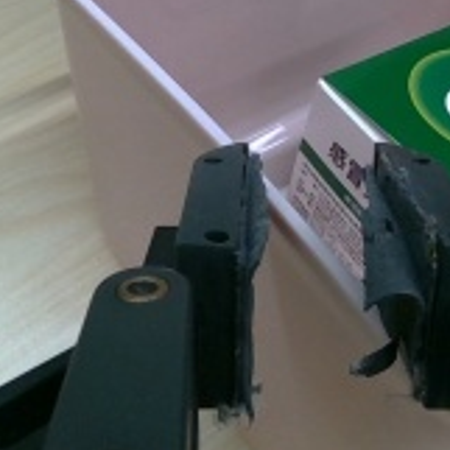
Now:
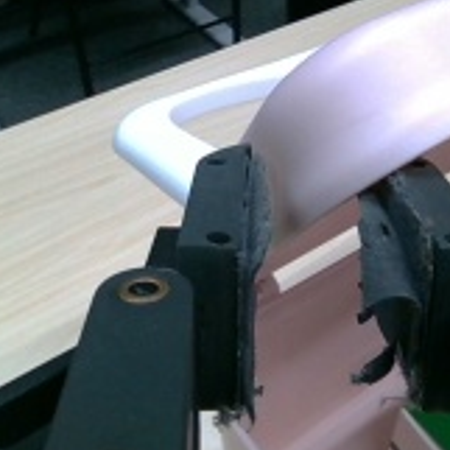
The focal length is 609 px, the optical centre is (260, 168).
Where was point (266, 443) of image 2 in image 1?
[150, 160]
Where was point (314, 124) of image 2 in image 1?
out of view
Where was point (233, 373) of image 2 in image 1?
on the gripper
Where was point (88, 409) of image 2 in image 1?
on the gripper
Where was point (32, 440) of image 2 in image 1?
on the gripper
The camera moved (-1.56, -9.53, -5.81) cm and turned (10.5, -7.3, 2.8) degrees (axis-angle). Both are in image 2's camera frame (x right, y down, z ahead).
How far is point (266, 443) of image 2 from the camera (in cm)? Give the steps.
In image 1: (150, 160)
Lens distortion: small
Corrected for the turn = (150, 160) rotated by (-10.5, 7.3, -2.8) degrees = (230, 276)
Shift in y = 276 − 443 = -167 px
Pixels from centre = 276 − 168 = 108 px
Depth = (focal length × move down − pixels from centre × move ahead) ÷ shift = (609 × (-9.53) − 108 × (-5.81)) ÷ (-167) = (-5803.77 − (-627.48)) ÷ (-167) = -5176.29 ÷ (-167) = 31.0 cm
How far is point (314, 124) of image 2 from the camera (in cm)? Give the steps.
In image 1: out of view, so can't triangulate
Depth ≈ 10.2 cm
